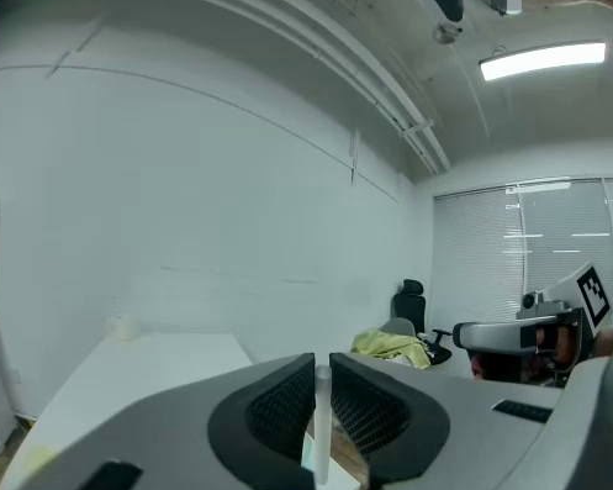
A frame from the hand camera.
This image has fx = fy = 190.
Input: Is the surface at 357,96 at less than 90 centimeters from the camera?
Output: no
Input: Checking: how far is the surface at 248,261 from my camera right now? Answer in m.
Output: About 1.041 meters.
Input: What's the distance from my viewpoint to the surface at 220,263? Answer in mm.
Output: Looks like 950 millimeters.
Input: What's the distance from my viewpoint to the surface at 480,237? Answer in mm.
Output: The surface at 480,237 sits about 1604 millimeters away.
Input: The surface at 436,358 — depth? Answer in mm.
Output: About 1273 millimeters from the camera.
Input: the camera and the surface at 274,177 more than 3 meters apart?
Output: no
